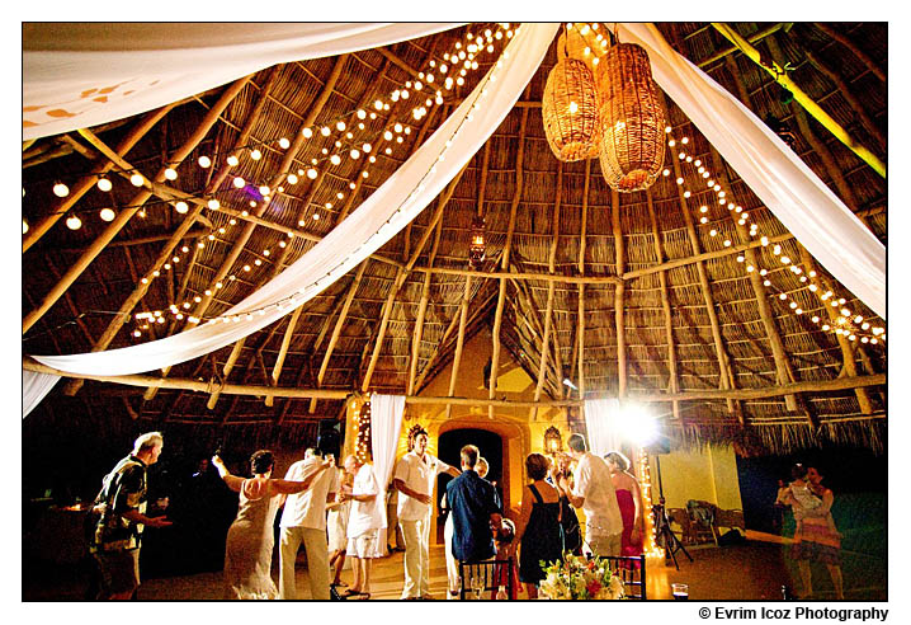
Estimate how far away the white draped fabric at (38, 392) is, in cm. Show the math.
Edge pixels: (24, 370), (24, 418)
True span ≈ 36.4 cm
Span in the image = 418 - 370 = 48 px
Focal length ≈ 550 px
Distance from the camera = focal length · true span / span in the image = 550 · 36.4 / 48 = 417.1 cm
